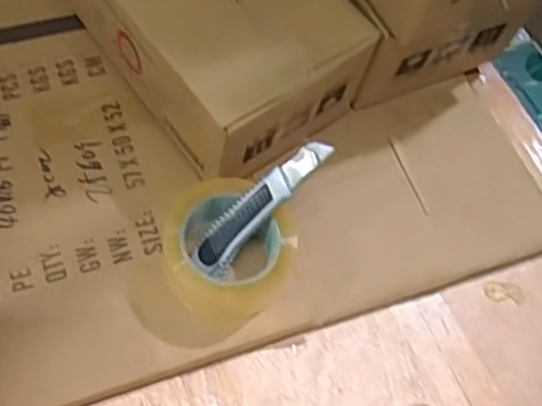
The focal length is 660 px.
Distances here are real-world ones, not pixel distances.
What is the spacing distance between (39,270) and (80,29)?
0.270m

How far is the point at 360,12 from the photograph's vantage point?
0.583 metres

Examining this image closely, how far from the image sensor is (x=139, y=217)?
1.932ft

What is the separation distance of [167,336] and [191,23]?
0.265 meters

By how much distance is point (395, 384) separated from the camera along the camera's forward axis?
22.63 inches

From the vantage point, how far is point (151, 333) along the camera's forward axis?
543 mm

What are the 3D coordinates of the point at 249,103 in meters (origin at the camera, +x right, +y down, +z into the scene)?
(-0.017, -0.081, 0.534)

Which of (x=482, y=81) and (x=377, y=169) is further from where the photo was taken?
(x=482, y=81)

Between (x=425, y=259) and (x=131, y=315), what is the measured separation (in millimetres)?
271

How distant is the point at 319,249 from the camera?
0.599 metres

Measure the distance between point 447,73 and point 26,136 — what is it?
0.423m

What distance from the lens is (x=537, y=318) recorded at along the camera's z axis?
0.625m

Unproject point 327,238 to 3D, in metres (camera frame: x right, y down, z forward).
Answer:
(0.050, 0.031, 0.608)

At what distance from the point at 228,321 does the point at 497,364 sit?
9.22 inches

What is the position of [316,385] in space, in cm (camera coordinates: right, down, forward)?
(3.6, 15.0, 56.3)

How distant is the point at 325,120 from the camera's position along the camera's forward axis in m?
0.668

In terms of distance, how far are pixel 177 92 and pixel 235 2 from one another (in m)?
0.098

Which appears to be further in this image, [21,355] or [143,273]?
[143,273]

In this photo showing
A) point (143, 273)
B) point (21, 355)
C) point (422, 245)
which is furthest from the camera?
point (422, 245)

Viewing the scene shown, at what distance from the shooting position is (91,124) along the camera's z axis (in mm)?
625

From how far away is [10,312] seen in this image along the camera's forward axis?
0.527 meters

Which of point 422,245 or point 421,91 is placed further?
point 421,91

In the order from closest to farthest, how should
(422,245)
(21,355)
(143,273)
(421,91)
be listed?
1. (21,355)
2. (143,273)
3. (422,245)
4. (421,91)
